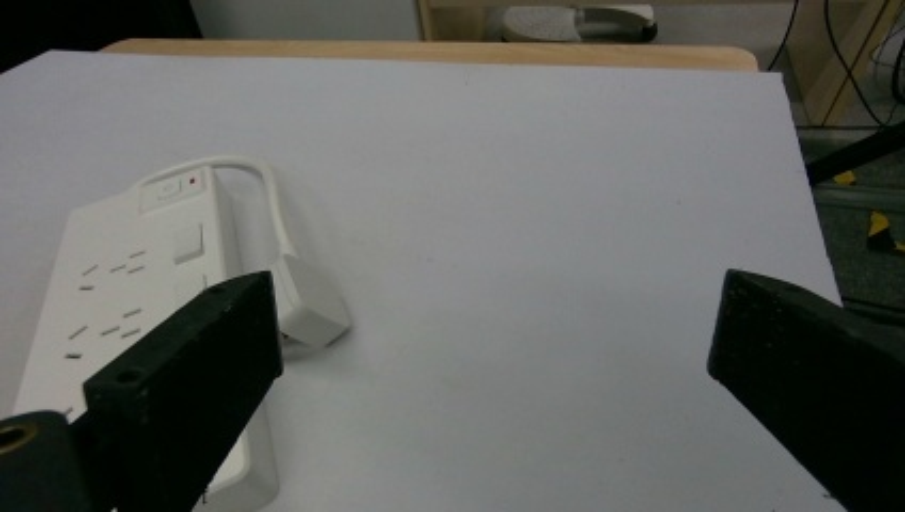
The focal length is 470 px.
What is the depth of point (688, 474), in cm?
15.7
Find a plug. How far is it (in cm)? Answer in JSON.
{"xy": [312, 314], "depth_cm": 19.1}
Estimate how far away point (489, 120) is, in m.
0.338
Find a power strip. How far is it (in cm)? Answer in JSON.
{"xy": [148, 250], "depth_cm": 23.9}
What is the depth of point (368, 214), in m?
0.278
